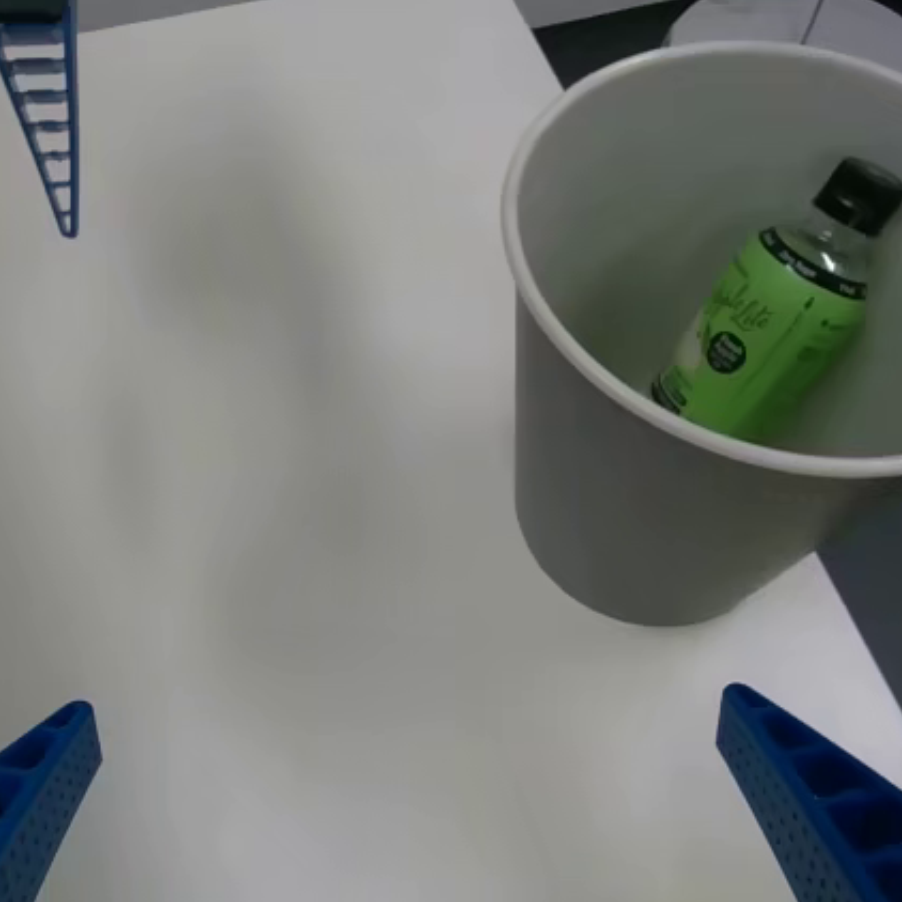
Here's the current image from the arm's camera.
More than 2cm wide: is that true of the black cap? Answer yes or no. yes
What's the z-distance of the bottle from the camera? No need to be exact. 38cm
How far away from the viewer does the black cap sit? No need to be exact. 36cm
